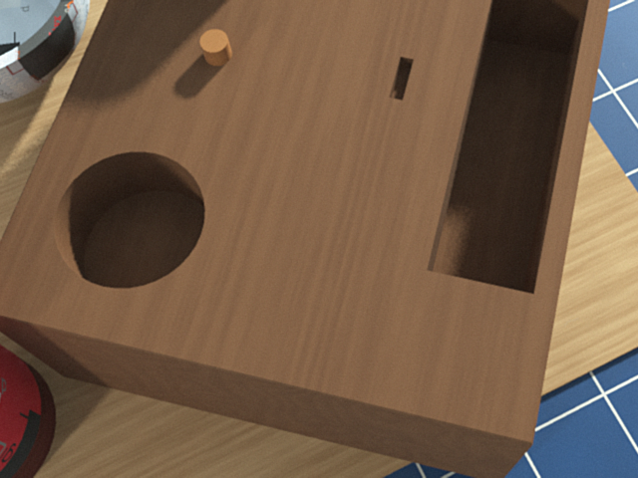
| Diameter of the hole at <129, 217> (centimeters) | 4 |
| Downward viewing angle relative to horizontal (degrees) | 67 |
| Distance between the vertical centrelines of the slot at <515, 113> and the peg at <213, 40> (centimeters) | 10 |
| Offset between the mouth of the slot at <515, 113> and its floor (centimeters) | 4 |
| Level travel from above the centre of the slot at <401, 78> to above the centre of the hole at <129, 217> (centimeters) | 9 |
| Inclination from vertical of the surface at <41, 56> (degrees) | 6 |
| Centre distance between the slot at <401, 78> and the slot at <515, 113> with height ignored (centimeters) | 4 |
